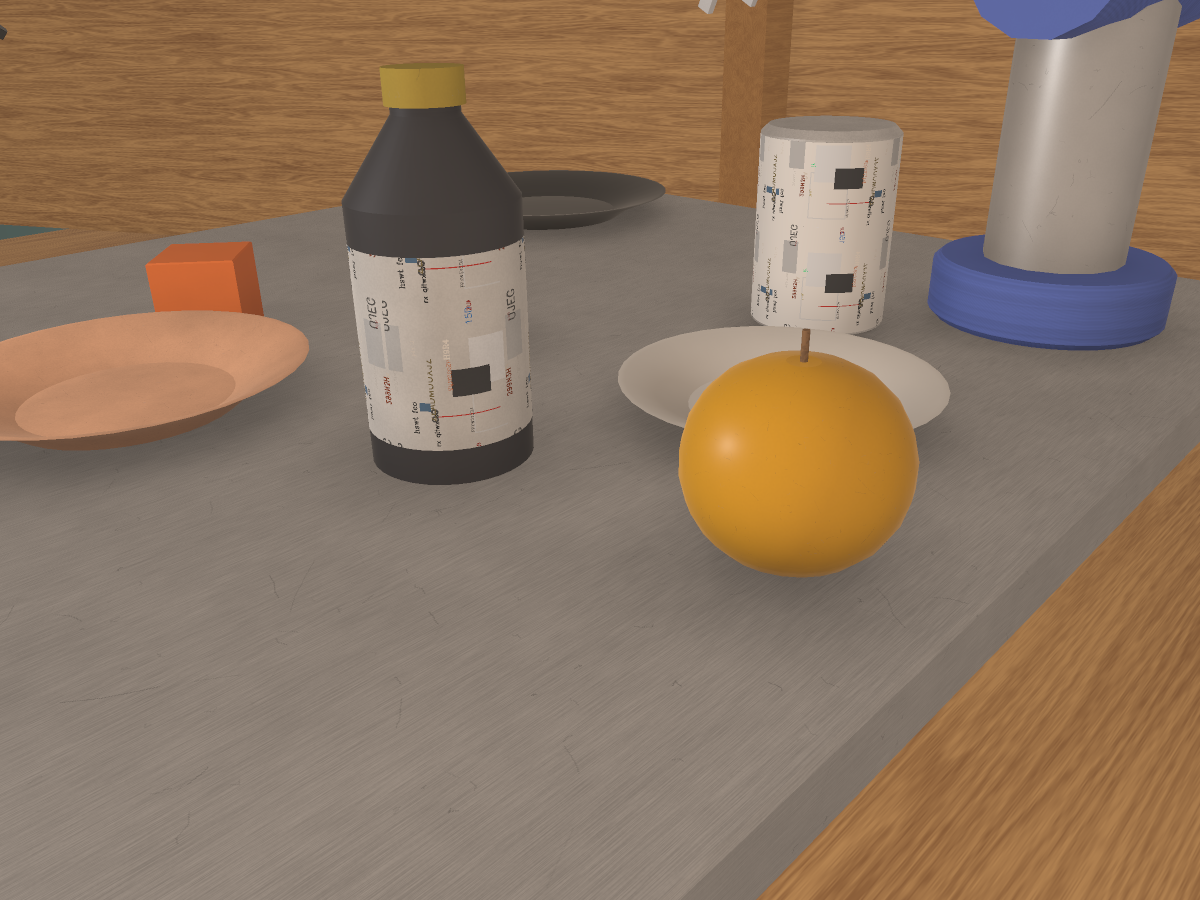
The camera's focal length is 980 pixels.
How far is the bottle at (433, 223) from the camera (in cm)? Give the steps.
True span ≈ 15.5 cm
Endpoints: (420, 63), (455, 484)
Apparent span = sqrt((455 - 420)^2 + (484 - 63)^2) = 422 px
Distance from the camera = focal length * true span / apparent span = 980 * 15.5 / 422 = 36.0 cm
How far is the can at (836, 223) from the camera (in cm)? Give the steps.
True span ≈ 7.1 cm
Endpoints: (756, 215), (891, 230)
Apparent span = sqrt((891 - 756)^2 + (230 - 215)^2) = 136 px
Distance from the camera = focal length * true span / apparent span = 980 * 7.1 / 136 = 51.2 cm
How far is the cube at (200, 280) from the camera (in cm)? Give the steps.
True span ≈ 5.8 cm
Endpoints: (149, 282), (257, 278)
Apparent span = sqrt((257 - 149)^2 + (282 - 278)^2) = 108 px
Distance from the camera = focal length * true span / apparent span = 980 * 5.8 / 108 = 52.6 cm
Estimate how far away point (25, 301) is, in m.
0.62
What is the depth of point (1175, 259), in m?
3.33
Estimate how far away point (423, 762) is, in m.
0.25
